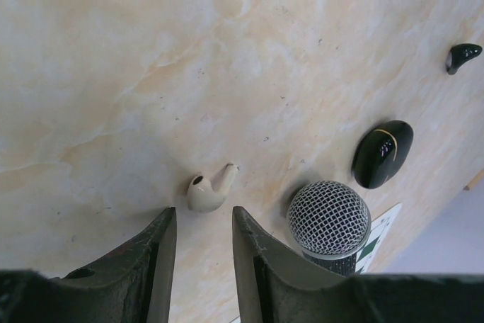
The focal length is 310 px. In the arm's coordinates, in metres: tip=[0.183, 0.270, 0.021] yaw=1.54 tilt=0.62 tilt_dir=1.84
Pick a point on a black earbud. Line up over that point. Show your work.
Black earbud: at (464, 52)
Spot straight below the gripper: (200, 210)
Gap right in the image: about 0.229 m
Gap up in the image: about 0.038 m
Image right, in the arm's axes = (cos(yaw), sin(yaw)) = (cos(1.54), sin(1.54)) = (0.031, 1.000)
Image up, in the arm's axes = (-sin(yaw), cos(yaw)) = (-1.000, 0.031)
Move = gap right * image right + gap up * image up = 0.229 * (0.031, 1.000) + 0.038 * (-1.000, 0.031) = (-0.031, 0.230) m
Target = tip + move = (0.183, 0.270) + (-0.031, 0.230) = (0.152, 0.500) m
Length of the move = sqrt((-0.031)^2 + 0.230^2) = 0.232 m
Already lined up (within 0.02 m)? 0.232 >= 0.02, so no
